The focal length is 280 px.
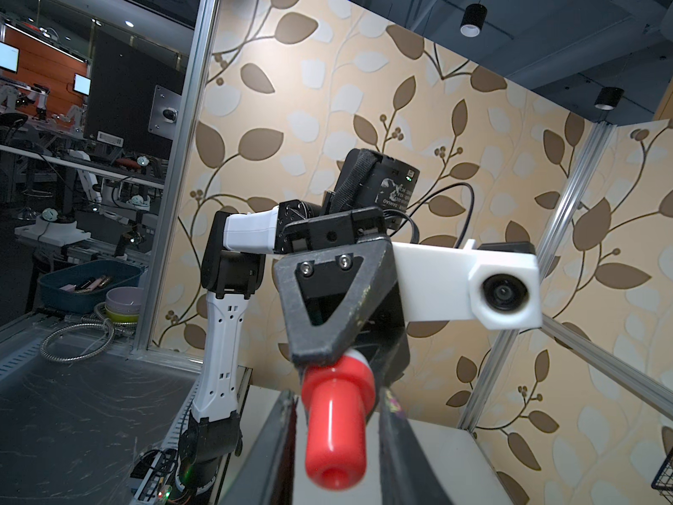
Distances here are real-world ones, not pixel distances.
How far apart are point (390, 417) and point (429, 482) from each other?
0.064 feet

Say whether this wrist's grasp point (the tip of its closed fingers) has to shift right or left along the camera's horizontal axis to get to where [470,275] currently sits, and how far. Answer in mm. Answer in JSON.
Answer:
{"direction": "right", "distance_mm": 81}

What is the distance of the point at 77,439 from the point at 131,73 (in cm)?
76.5

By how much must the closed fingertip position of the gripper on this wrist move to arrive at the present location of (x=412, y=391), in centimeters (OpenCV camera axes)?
(25.5, 38.2, 85.2)

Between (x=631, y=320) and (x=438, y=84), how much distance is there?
0.685 metres

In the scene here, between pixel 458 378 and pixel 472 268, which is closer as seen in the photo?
pixel 472 268

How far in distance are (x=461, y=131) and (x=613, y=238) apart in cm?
45.7

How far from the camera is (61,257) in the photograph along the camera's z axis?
111.2 centimetres

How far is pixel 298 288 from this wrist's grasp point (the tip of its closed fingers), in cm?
6.8

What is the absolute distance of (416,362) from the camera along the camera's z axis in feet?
3.031

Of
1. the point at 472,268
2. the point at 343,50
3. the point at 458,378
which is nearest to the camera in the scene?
the point at 472,268

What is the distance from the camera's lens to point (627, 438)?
1.913 feet

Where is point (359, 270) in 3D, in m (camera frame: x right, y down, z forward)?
(0.013, 0.009, 0.151)

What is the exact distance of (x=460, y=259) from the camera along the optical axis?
17.6 cm

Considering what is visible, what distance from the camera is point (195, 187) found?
733 mm

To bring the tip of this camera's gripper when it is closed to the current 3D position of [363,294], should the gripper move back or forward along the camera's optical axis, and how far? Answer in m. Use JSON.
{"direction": "forward", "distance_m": 0.036}

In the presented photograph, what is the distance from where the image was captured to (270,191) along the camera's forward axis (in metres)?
0.753

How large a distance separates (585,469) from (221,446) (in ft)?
2.577

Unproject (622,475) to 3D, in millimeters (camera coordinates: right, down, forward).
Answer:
(581, 424, 576)

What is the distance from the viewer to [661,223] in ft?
2.031

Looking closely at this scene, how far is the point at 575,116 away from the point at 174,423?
126.9cm

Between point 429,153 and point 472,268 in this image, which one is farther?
point 429,153

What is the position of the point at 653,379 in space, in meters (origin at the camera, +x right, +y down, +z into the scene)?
(0.638, 0.239, 0.566)

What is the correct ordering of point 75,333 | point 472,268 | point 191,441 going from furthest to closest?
point 75,333, point 191,441, point 472,268

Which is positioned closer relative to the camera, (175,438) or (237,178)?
(175,438)

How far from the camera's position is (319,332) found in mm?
115

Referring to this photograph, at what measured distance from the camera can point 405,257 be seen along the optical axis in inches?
7.18
